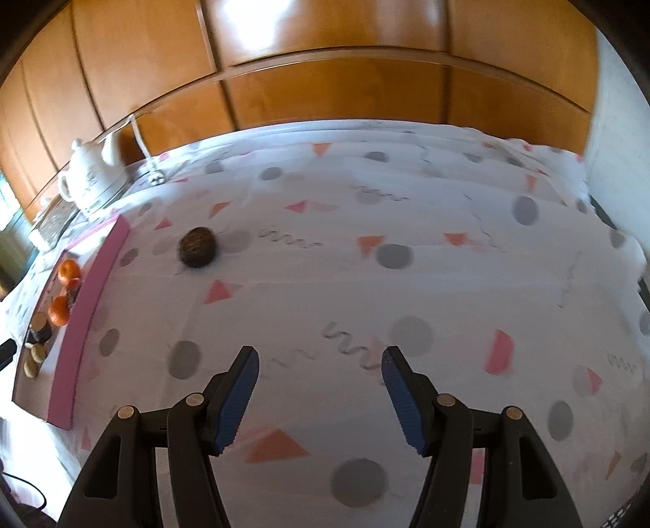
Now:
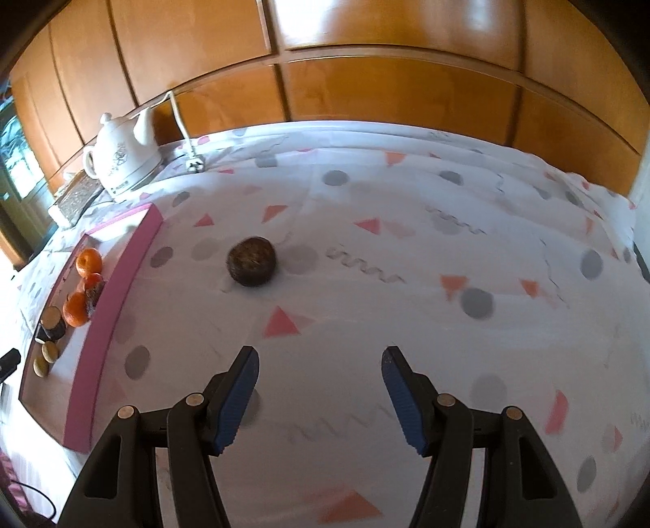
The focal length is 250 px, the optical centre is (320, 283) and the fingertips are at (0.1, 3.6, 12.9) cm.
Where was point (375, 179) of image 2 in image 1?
[305, 169]
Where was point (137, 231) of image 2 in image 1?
[107, 239]
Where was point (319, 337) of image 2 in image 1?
[248, 298]
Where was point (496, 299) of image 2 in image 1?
[414, 251]
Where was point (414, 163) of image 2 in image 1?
[341, 150]
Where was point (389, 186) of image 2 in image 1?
[318, 173]
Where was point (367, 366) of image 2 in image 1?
[288, 317]
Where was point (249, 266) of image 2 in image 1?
[192, 249]
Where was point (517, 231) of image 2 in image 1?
[441, 192]
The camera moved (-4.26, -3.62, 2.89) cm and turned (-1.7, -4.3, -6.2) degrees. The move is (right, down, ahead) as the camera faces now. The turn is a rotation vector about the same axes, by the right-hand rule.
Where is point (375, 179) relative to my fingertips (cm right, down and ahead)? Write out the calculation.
Match in image 1: (305, 169)
Lens distortion: too large to triangulate
Depth by eye ≈ 26.5 cm
Right of the camera ≈ 6.3 cm
Down from the camera ≈ -11.9 cm
From the fingertips = (right, down, depth) - fingertips = (6.3, -11.9, 26.5) - (0.1, 3.6, 12.9) = (6.2, -15.5, 13.6) cm
Between the fingers? no
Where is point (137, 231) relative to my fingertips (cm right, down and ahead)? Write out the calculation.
Match in image 1: (107, 239)
Lens distortion: too large to triangulate
Depth by eye ≈ 22.6 cm
Right of the camera ≈ -21.0 cm
Down from the camera ≈ -6.0 cm
From the fingertips = (right, down, depth) - fingertips = (-21.0, -6.0, 22.6) - (0.1, 3.6, 12.9) = (-21.1, -9.6, 9.7) cm
Between the fingers? no
